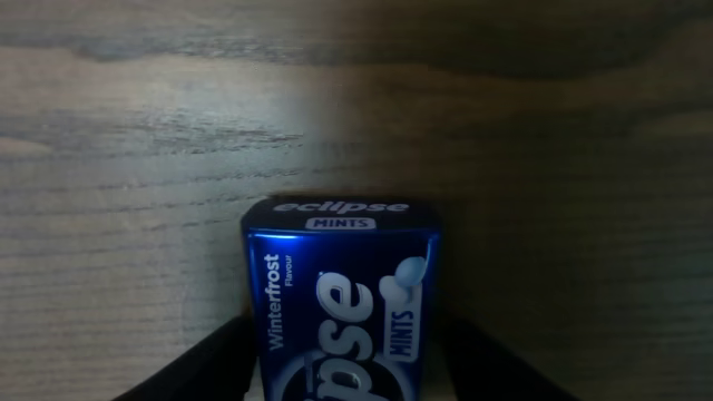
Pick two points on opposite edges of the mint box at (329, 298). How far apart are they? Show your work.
Real span ~ 3.5 cm
Endpoints: (252, 298), (432, 298)
Span in the image = 432 - 252 = 180 px
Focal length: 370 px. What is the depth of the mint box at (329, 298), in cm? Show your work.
Depth = focal length * real span / span in the image = 370 * 3.5 / 180 = 7.2 cm
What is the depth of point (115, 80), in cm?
8.0
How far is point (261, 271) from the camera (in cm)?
7.0
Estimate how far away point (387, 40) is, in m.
0.079
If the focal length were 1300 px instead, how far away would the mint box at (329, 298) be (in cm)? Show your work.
Depth = focal length * real span / span in the image = 1300 * 3.5 / 180 = 25.3 cm
